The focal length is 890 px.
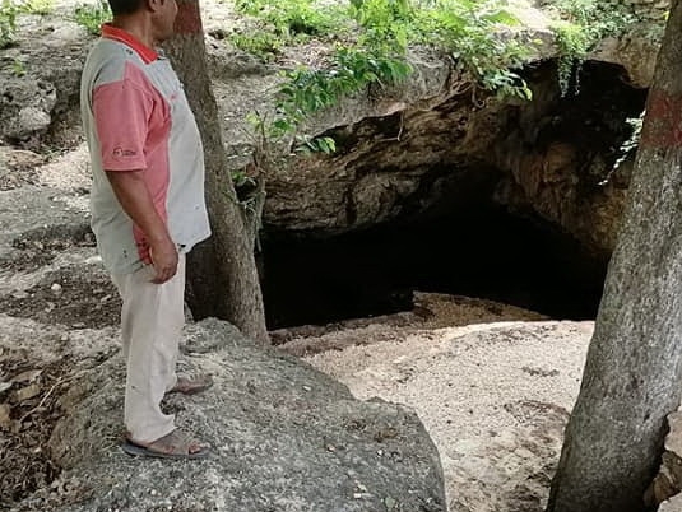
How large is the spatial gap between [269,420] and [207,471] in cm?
46

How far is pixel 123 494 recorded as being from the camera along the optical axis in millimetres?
2871

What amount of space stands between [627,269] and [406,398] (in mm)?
2744

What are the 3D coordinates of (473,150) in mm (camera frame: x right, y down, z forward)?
(1690, -1341, 11287)

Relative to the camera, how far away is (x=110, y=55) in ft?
8.49

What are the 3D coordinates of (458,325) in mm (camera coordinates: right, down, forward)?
(1304, 772, 9878)

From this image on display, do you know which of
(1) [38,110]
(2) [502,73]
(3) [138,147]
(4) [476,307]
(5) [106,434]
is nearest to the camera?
(3) [138,147]

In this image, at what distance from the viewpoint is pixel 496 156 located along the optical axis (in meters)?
11.6

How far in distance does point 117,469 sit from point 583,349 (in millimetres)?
4535

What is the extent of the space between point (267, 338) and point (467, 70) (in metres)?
4.35

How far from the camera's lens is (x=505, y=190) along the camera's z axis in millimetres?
11976

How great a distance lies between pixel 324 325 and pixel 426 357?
3.61 metres

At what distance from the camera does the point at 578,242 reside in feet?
36.4

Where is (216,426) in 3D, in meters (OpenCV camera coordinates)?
(-0.46, 0.63, 3.27)

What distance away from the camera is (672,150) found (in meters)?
3.02

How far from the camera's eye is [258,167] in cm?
661

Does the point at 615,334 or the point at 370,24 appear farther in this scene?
the point at 370,24

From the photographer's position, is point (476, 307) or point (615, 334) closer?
point (615, 334)

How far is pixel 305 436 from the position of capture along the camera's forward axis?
11.1 ft

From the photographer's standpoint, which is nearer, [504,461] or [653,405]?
[653,405]

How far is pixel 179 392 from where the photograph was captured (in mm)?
3458

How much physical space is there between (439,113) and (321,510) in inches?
292

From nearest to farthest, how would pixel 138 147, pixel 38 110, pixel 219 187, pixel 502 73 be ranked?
pixel 138 147, pixel 219 187, pixel 38 110, pixel 502 73
